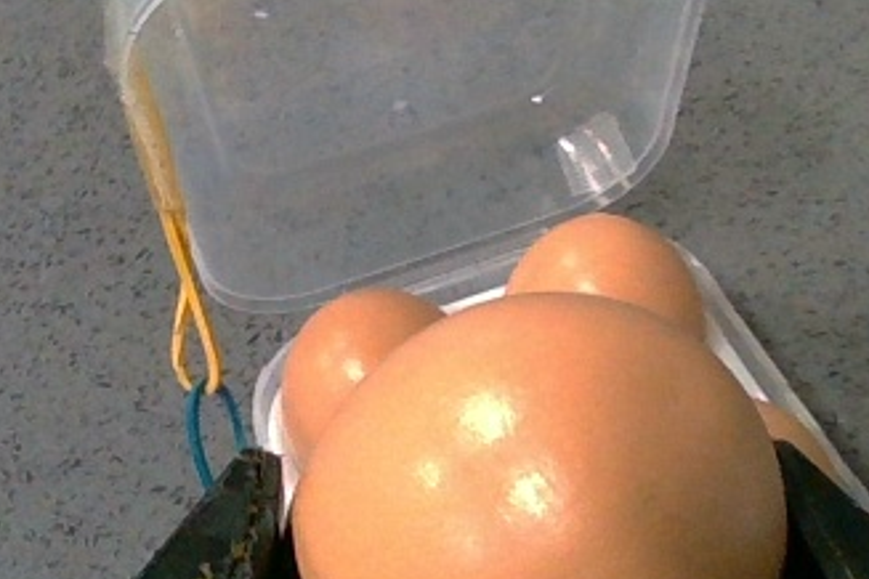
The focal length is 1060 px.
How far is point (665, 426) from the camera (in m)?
0.08
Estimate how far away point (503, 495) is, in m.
0.08
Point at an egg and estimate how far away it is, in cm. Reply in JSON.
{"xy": [543, 524], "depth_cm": 7.5}
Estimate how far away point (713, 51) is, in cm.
34.2
